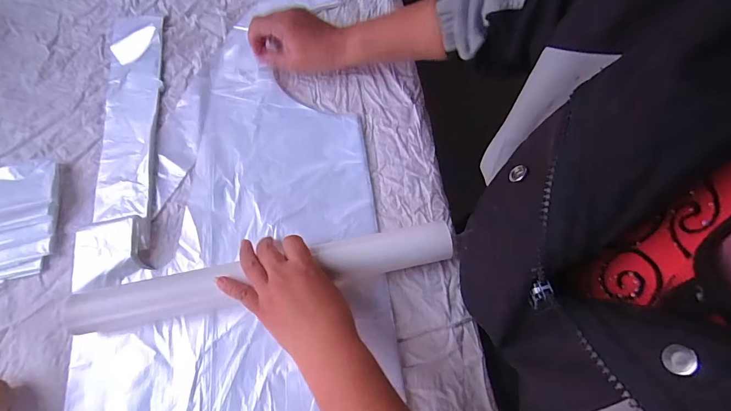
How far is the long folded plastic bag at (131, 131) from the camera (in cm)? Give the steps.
Endpoints: (140, 16), (121, 217)
Actual span ≈ 24.9 cm
Span in pixels = sqrt((140 - 121)^2 + (217 - 16)^2) = 202 px
Focal length ≈ 380 px
Distance = focal length * actual span / span in pixels = 380 * 24.9 / 202 = 46.8 cm
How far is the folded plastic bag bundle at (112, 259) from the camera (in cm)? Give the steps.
Endpoints: (72, 269), (153, 269)
Actual span ≈ 8.4 cm
Span in pixels = 153 - 72 = 81 px
Distance = focal length * actual span / span in pixels = 380 * 8.4 / 81 = 39.4 cm
